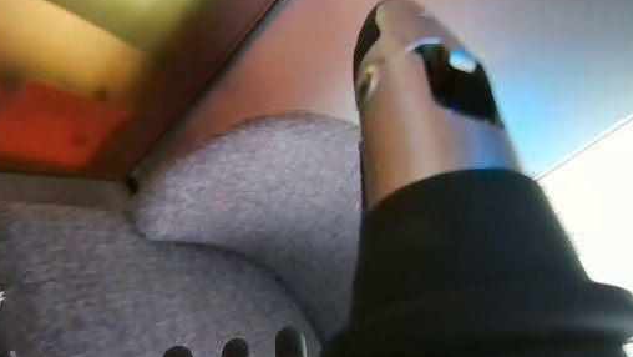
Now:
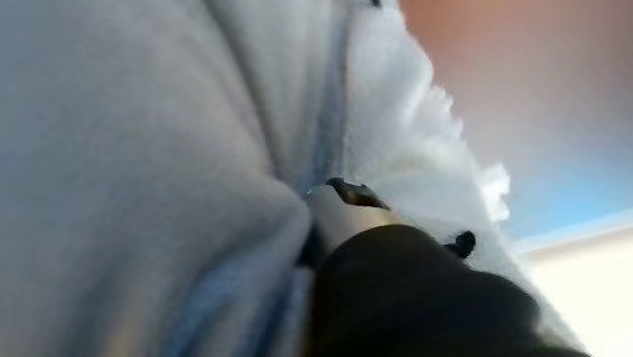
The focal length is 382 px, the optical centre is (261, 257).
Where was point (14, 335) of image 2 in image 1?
out of view
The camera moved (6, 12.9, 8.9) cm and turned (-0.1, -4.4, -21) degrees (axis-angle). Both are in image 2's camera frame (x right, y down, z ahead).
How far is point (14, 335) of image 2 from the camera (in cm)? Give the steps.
Match in image 1: out of view, so can't triangulate
Estimated depth ≈ 6.7 cm
